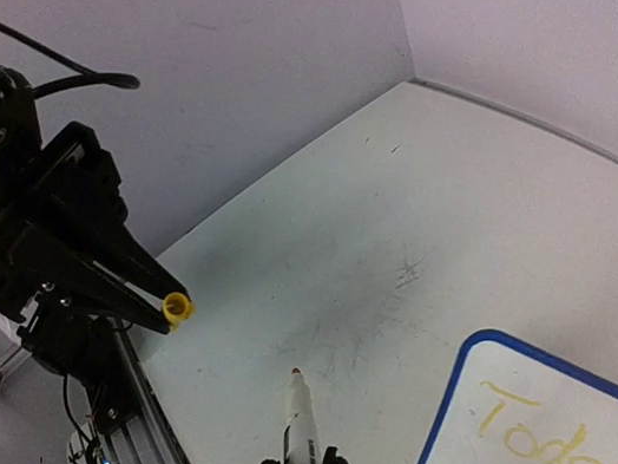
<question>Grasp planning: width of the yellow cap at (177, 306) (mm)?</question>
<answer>Around 13 millimetres across.</answer>
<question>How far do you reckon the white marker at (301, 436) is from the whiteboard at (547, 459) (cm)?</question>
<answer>About 18.7 centimetres, straight-line.</answer>
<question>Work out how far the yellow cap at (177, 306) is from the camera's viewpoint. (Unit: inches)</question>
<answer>Its depth is about 6.9 inches.</answer>
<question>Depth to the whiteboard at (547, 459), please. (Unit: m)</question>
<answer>It's roughly 0.194 metres from the lens.</answer>
